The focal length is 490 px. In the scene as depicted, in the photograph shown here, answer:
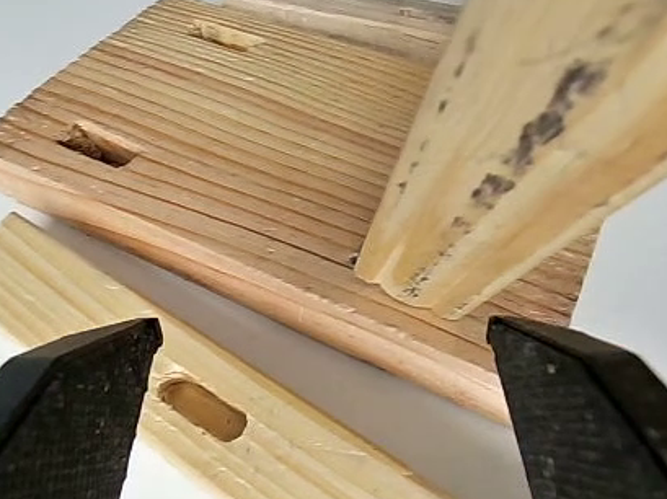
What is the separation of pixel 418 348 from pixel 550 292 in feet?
0.147

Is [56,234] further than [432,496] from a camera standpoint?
Yes

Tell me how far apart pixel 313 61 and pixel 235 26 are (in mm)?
49

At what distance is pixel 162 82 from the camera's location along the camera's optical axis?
224 millimetres

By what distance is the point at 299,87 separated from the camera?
226mm

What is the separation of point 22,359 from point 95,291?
4.37 inches

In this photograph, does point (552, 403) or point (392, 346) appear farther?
point (392, 346)

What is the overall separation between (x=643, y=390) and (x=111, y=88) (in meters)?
0.226

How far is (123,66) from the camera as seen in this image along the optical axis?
0.760ft

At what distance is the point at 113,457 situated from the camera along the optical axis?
0.077 metres

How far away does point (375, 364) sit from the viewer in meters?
0.166

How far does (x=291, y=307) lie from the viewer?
166 mm

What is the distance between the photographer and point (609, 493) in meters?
0.061

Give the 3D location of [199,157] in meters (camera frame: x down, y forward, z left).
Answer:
(-0.036, 0.195, 0.052)

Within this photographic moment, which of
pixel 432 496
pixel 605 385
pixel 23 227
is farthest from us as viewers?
pixel 23 227

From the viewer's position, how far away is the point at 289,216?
0.178 meters

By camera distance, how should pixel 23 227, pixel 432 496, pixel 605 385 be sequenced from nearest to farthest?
1. pixel 605 385
2. pixel 432 496
3. pixel 23 227

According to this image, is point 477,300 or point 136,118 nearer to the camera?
point 477,300

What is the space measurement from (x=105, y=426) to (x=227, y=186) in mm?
122

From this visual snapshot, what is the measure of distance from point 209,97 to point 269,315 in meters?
0.104

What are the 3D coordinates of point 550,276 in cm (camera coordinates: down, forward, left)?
(0.9, 16.0, -6.8)

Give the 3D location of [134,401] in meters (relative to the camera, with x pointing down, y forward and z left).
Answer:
(0.028, 0.088, 0.037)

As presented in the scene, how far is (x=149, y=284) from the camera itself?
18.8 centimetres
